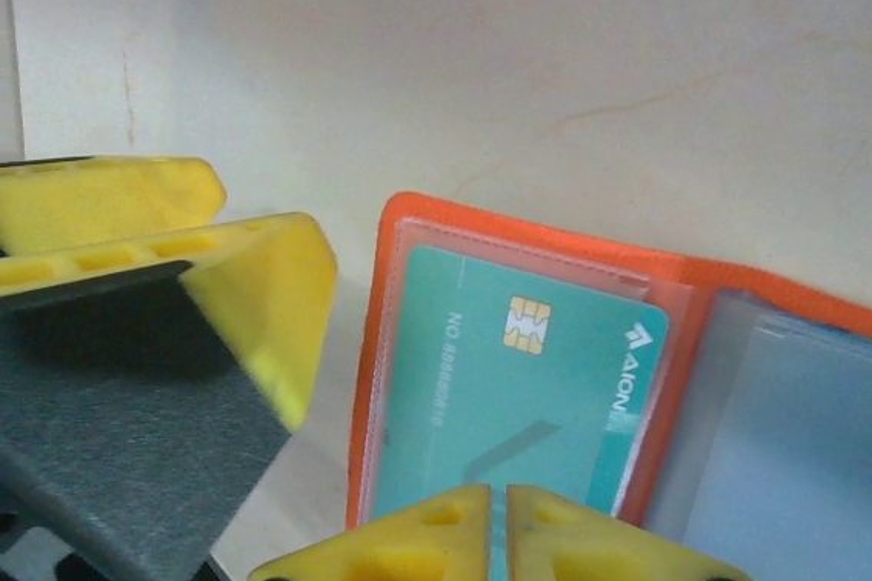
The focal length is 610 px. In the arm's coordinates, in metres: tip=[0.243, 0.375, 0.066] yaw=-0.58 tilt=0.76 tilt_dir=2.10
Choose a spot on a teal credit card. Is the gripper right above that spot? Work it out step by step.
Teal credit card: pixel (525, 372)
Spot straight below the gripper: (620, 440)
Error right in the picture ≈ -0.019 m
Error up in the picture ≈ 0.011 m
Picture right, in the arm's axes = (cos(yaw), sin(yaw)) = (cos(-0.58), sin(-0.58)) = (0.836, -0.548)
Picture up, in the arm's axes = (-sin(yaw), cos(yaw)) = (0.548, 0.836)
Move = error right × picture right + error up × picture up = -0.019 × (0.836, -0.548) + 0.011 × (0.548, 0.836) = (-0.010, 0.020) m
New position = tip + move = (0.243, 0.375) + (-0.010, 0.020) = (0.233, 0.395) m
Distance to move = √((-0.010)² + 0.020²) = 0.022 m
Lined up (within 0.02 m)? 0.022 ≥ 0.02, so no
